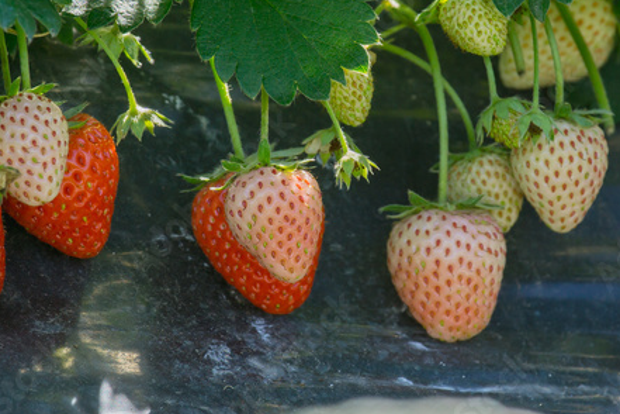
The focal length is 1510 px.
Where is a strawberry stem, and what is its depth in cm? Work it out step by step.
Location: (589, 64)
Edges: (558, 2), (613, 131)
Size in pixels = √((613 - 558)² + (131 - 2)²) = 140 px
Real size ≈ 3.5 cm
Depth = focal length × real size / size in pixels = 1510 × 3.5 / 140 = 37.8 cm
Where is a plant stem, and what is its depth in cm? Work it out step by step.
Location: (439, 111)
Edges: (428, 28), (447, 202)
Size in pixels = √((447 - 428)² + (202 - 28)²) = 175 px
Real size ≈ 4.2 cm
Depth = focal length × real size / size in pixels = 1510 × 4.2 / 175 = 36.2 cm
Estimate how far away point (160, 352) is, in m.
0.34
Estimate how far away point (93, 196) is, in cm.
34.0
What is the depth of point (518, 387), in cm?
35.5
